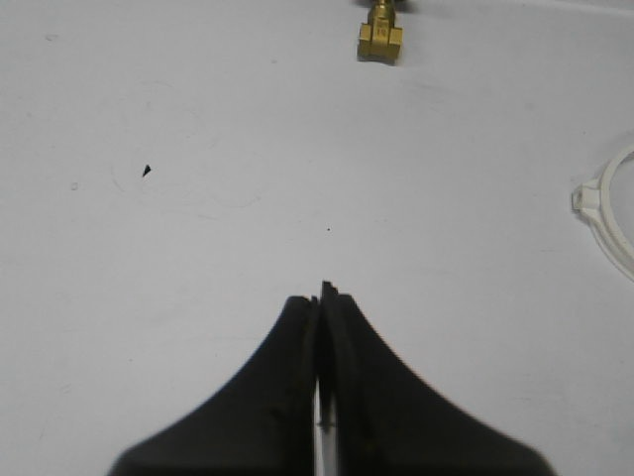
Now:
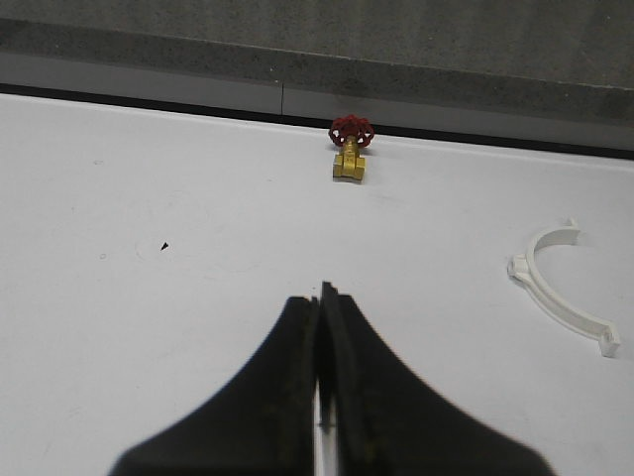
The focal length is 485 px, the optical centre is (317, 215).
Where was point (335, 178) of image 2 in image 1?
[360, 58]
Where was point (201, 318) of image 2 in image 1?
[196, 273]
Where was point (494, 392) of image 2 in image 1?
[532, 366]
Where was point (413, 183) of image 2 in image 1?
[465, 62]
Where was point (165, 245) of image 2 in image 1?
[148, 169]
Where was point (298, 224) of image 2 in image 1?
[312, 133]
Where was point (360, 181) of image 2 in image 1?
[393, 62]
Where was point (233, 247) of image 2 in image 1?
[230, 170]
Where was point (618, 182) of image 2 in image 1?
out of view
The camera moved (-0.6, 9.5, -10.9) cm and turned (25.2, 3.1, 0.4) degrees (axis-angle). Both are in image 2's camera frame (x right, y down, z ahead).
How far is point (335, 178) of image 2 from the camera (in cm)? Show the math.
In image 1: (360, 58)
Lens distortion: small
Corrected for the turn = (360, 58) rotated by (-25.2, -3.1, -0.4) degrees = (332, 277)
Parallax in y = 277 - 178 = 99 px
Pixels from centre = 277 - 215 = 62 px
Depth = (focal length * move down - pixels from centre * move ahead) / parallax = (485 * 9.5 - 62 * (-10.9)) / 99 = (4607.5 - (-675.8)) / 99 = 5283.3 / 99 = 53.4 cm
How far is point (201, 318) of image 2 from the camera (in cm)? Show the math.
In image 1: (196, 273)
Lens distortion: small
Corrected for the turn = (196, 273) rotated by (-25.2, -3.1, -0.4) degrees = (145, 523)
Parallax in y = 523 - 318 = 205 px
Pixels from centre = 523 - 215 = 308 px
Depth = (focal length * move down - pixels from centre * move ahead) / parallax = (485 * 9.5 - 308 * (-10.9)) / 205 = (4607.5 - (-3357.2)) / 205 = 7964.7 / 205 = 38.9 cm
